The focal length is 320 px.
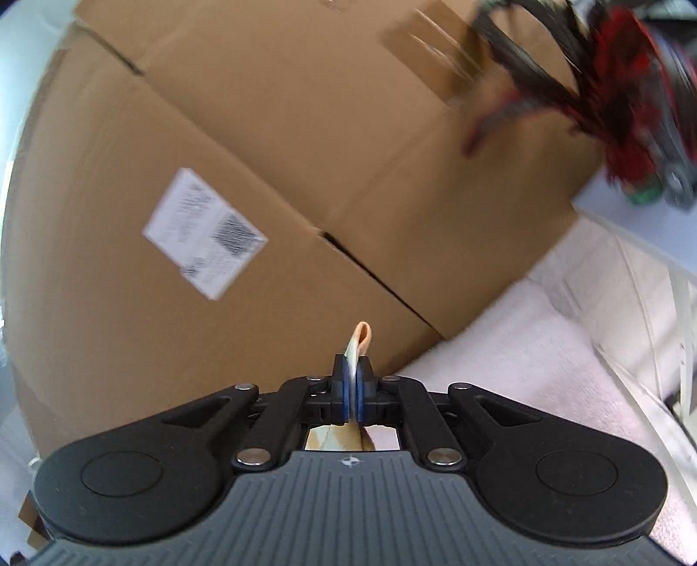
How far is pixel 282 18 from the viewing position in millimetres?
195

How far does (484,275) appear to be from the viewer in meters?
0.308

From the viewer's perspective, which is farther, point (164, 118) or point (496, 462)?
point (164, 118)

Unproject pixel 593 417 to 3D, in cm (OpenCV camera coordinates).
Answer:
(12.3, 6.8, 12.4)

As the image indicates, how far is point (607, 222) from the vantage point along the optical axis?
0.183 m

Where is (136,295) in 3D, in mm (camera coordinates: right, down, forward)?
(-239, 10, 301)

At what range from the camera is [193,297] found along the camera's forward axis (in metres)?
0.302

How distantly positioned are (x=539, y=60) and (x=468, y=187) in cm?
15.3

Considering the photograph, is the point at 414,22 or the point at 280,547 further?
the point at 414,22

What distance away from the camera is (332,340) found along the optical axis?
1.114ft

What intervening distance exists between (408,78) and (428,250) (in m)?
0.155

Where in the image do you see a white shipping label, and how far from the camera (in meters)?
(204,233), 0.272 meters

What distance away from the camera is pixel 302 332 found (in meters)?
0.331

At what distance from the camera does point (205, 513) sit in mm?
37

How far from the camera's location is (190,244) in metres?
0.276

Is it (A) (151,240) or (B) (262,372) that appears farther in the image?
(B) (262,372)

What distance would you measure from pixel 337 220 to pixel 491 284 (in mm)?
167

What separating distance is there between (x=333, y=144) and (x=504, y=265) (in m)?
0.202
